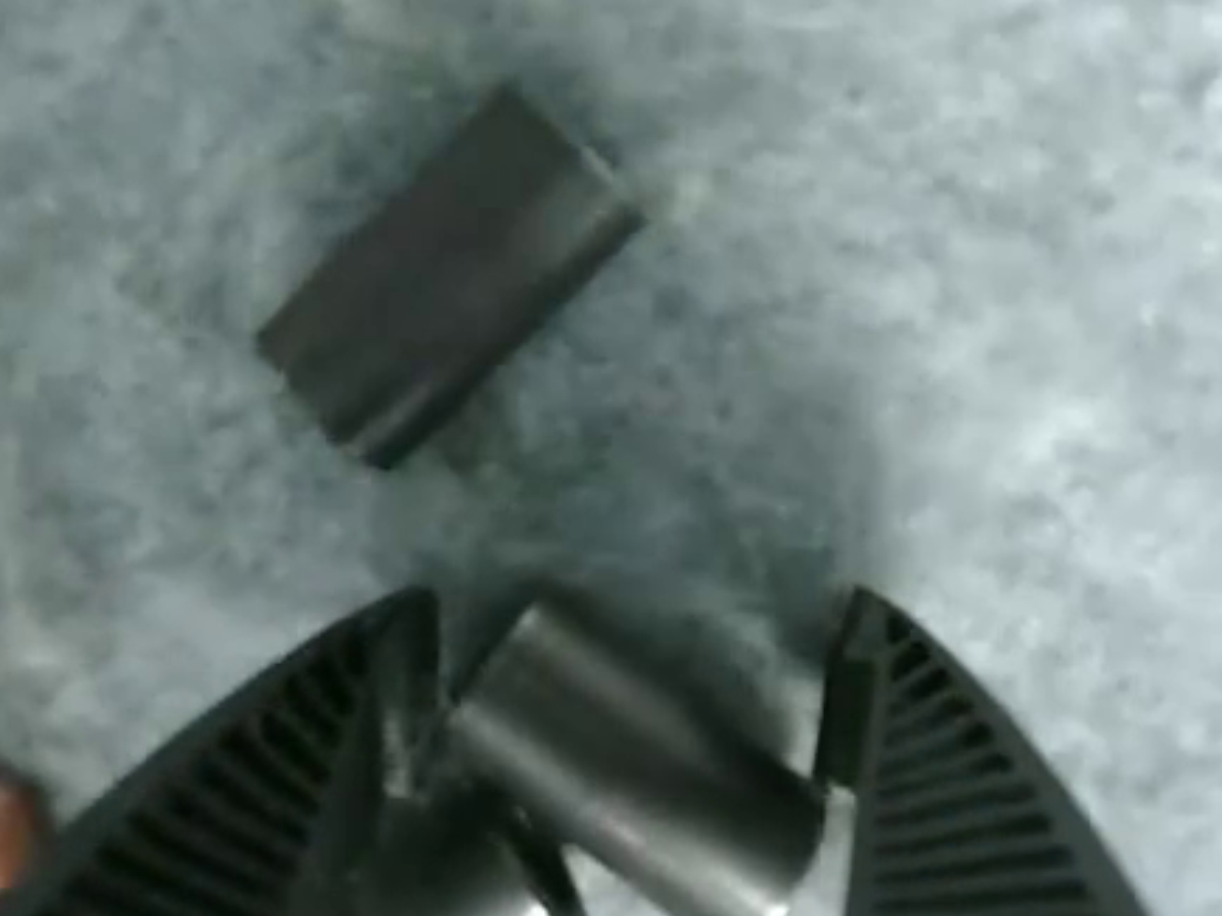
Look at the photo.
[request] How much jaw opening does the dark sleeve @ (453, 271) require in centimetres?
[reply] 1.6
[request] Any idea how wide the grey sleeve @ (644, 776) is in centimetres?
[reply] 1.5
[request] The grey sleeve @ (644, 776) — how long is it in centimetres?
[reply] 3.2
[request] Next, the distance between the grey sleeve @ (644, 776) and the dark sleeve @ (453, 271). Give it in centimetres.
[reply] 4.5
